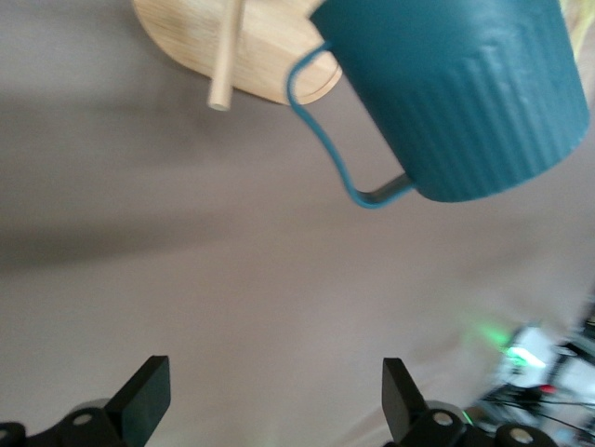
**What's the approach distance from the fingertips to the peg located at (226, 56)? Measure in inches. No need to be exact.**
1in along the approach axis.

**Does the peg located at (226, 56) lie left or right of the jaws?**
Looks like left.

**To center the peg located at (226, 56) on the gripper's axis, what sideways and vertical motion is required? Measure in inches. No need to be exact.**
You'd move 1in to the left and 6in up.

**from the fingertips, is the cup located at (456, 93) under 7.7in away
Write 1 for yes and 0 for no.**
1

